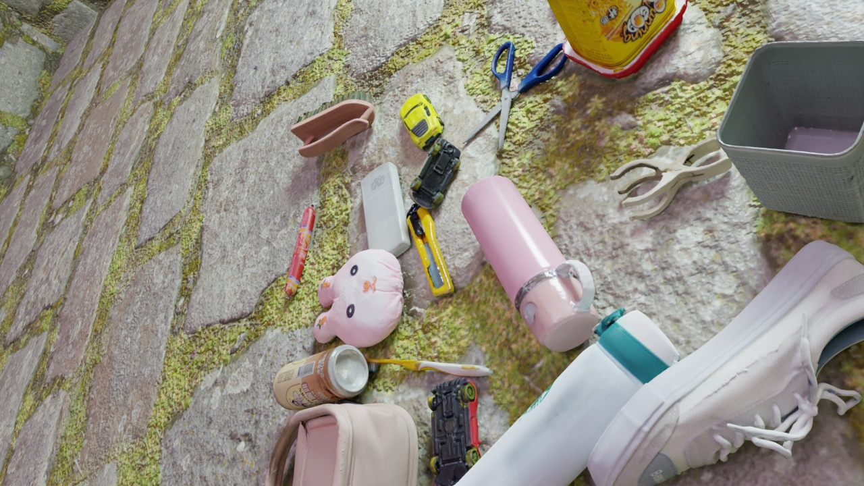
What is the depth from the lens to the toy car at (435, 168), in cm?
77.3
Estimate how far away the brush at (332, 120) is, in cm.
95.1
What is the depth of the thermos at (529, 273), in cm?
60.5
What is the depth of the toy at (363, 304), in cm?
75.8
